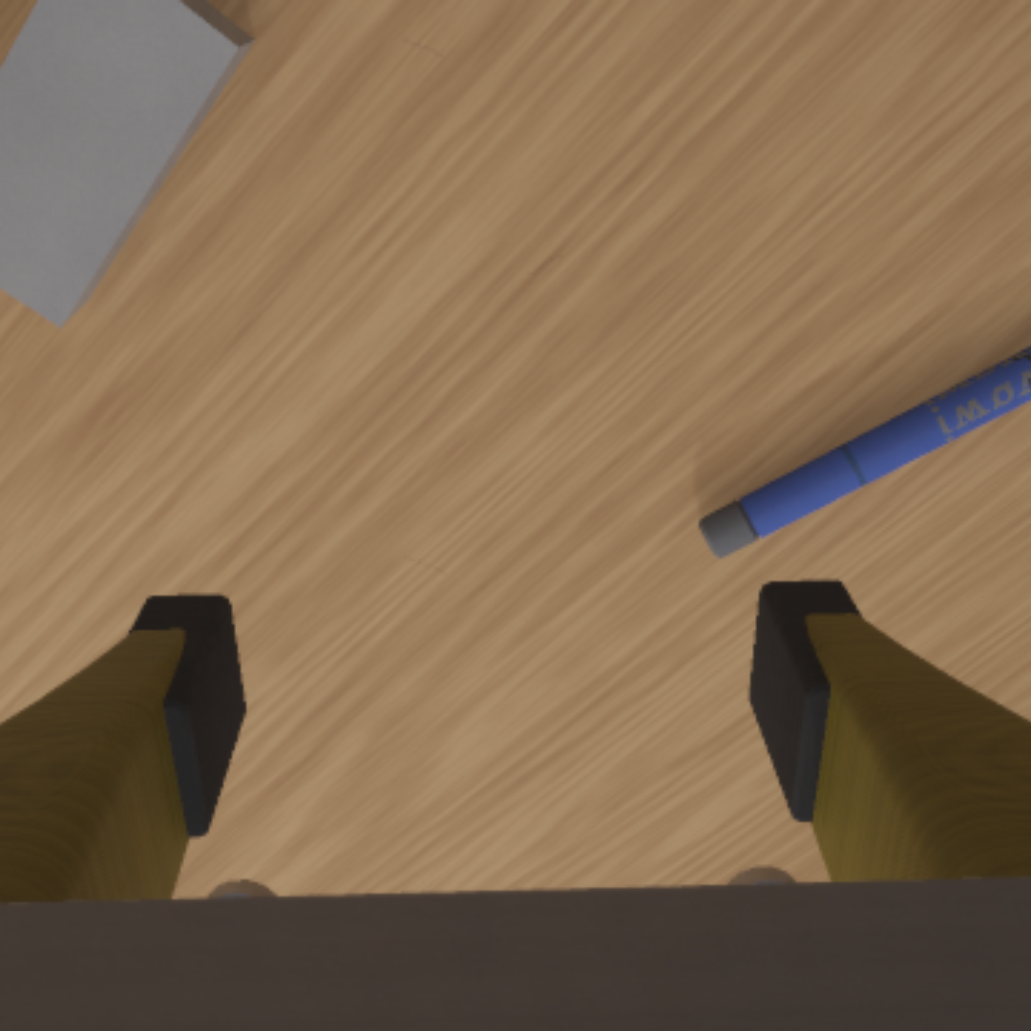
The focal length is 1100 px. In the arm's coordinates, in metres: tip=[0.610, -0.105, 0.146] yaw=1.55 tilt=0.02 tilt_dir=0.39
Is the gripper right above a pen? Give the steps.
Pen: pixel (929, 425)
Spot straight below the gripper: (484, 349)
Offset right in the image ≈ 0.093 m
Offset up in the image ≈ -0.016 m
Image right, in the arm's axes = (cos(yaw), sin(yaw)) = (cos(1.55), sin(1.55)) = (0.021, 1.000)
Image up, in the arm's axes = (-sin(yaw), cos(yaw)) = (-1.000, 0.021)
Move = offset right × image right + offset up × image up = 0.093 × (0.021, 1.000) + (-0.016) × (-1.000, 0.021) = (0.018, 0.093) m
Goal = tip + move = (0.610, -0.105) + (0.018, 0.093) = (0.628, -0.012) m
Length of the move = √(0.018² + 0.093²) = 0.095 m
Lined up (within 0.02 m)? 0.095 ≥ 0.02, so no
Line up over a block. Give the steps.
Block: pixel (78, 141)
Spot straight below the gripper: (484, 349)
Offset right in the image ≈ -0.071 m
Offset up in the image ≈ 0.047 m
Image right, in the arm's axes = (cos(yaw), sin(yaw)) = (cos(1.55), sin(1.55)) = (0.021, 1.000)
Image up, in the arm's axes = (-sin(yaw), cos(yaw)) = (-1.000, 0.021)
Move = offset right × image right + offset up × image up = -0.071 × (0.021, 1.000) + 0.047 × (-1.000, 0.021) = (-0.048, -0.070) m
Goal = tip + move = (0.610, -0.105) + (-0.048, -0.070) = (0.562, -0.175) m
Length of the move = √((-0.048)² + (-0.070)²) = 0.085 m
Lined up to begin with (within 0.02 m)? 0.085 ≥ 0.02, so no
